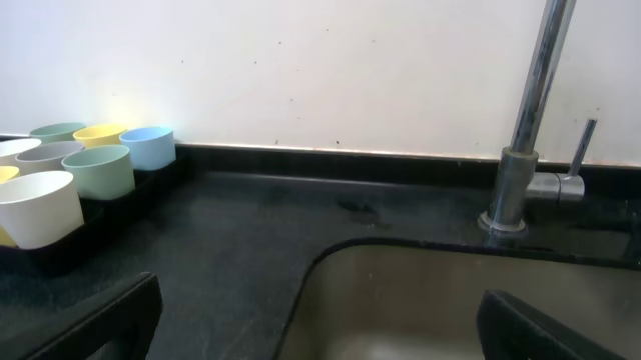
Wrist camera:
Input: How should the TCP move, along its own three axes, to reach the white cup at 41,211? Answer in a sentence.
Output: Move the gripper 28.4 centimetres left, 10.5 centimetres down and 20.1 centimetres forward.
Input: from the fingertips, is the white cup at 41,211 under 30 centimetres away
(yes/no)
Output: no
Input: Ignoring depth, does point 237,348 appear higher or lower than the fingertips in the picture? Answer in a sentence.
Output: Point 237,348 is lower in the picture.
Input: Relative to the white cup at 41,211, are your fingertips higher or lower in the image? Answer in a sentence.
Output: The fingertips are lower in the image.
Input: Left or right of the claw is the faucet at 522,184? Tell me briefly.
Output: The faucet at 522,184 lies to the gripper's right.
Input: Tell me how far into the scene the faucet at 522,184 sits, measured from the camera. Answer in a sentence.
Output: Judging by eye, the faucet at 522,184 is 36.8 centimetres from the camera.
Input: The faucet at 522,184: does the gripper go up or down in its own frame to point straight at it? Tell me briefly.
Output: Move the gripper down.
